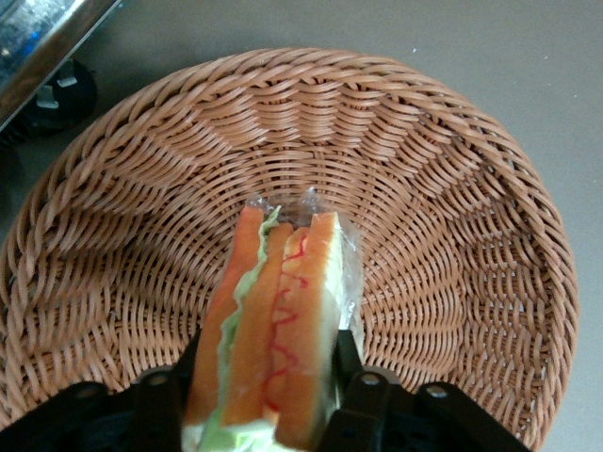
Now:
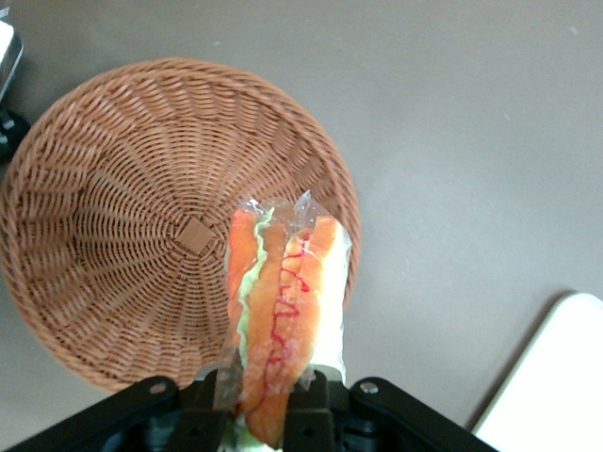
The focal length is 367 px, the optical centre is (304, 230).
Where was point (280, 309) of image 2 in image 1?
moved
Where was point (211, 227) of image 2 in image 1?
hidden
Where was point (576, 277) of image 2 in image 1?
out of view
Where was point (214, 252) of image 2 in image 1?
hidden
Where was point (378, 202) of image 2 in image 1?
hidden
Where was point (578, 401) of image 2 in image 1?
out of view
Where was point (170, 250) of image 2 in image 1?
hidden
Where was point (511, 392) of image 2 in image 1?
out of view
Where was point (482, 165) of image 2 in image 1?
out of view
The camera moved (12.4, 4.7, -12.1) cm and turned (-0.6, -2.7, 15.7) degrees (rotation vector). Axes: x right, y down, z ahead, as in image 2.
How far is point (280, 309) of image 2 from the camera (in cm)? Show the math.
Same point in image 1: it moved, so can't triangulate
Estimated depth ≈ 13.6 cm
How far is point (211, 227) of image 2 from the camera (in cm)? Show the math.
Same point in image 1: hidden, so can't triangulate
Estimated depth ≈ 33.9 cm
